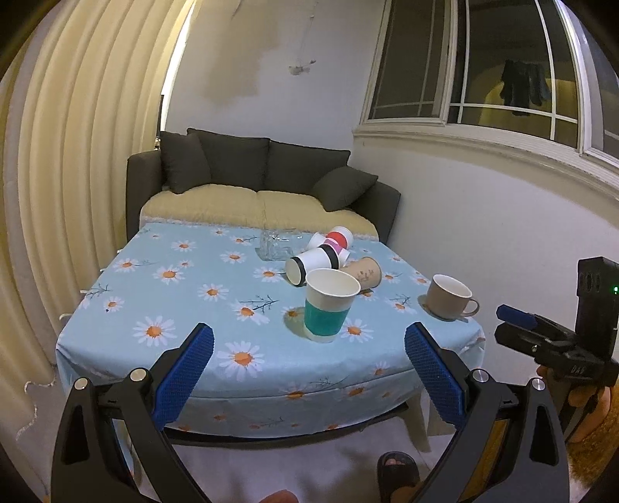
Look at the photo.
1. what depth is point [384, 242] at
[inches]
That's 47.7 in.
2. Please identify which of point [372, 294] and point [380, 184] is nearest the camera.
Closer: point [372, 294]
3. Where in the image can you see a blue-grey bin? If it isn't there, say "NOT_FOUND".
NOT_FOUND
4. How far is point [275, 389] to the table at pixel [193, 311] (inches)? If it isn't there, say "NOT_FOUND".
Around 6.6 in, point to point.
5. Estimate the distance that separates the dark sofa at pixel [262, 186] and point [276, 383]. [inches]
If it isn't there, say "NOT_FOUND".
approx 52.2 in
